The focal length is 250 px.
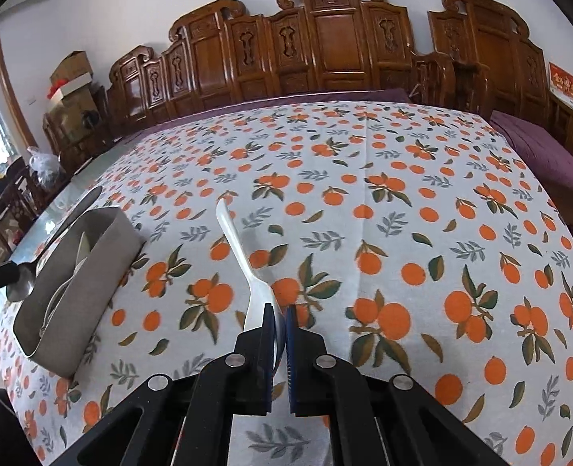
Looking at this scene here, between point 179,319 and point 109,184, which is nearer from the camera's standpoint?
point 179,319

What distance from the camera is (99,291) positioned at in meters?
0.201

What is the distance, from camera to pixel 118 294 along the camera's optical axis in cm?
21.9

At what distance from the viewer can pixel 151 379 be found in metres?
0.061

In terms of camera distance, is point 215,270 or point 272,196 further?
point 272,196

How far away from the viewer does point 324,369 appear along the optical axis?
0.072 meters

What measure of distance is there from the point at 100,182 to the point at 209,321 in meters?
0.613

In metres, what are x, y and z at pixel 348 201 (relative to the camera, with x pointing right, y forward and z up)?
(0.064, 0.252, 0.034)

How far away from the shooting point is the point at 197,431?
45 millimetres

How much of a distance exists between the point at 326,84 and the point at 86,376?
1.286 m

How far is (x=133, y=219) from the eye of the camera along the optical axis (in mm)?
322

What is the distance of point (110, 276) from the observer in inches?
8.58

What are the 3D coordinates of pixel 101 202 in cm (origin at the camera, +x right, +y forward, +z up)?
(-39.0, 41.5, 7.3)

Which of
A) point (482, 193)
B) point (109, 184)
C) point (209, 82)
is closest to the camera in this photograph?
point (482, 193)

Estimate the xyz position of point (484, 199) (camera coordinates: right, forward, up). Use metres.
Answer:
(0.230, 0.218, 0.044)

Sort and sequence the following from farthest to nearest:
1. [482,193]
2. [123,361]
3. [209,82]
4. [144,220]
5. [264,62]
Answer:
[209,82]
[264,62]
[144,220]
[482,193]
[123,361]

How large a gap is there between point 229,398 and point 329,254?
158 mm

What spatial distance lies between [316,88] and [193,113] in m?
0.758

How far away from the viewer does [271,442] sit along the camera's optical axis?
0.109 metres

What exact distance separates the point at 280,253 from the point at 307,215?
53 mm

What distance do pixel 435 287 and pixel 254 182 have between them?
0.799 feet

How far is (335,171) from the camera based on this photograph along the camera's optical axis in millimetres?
298
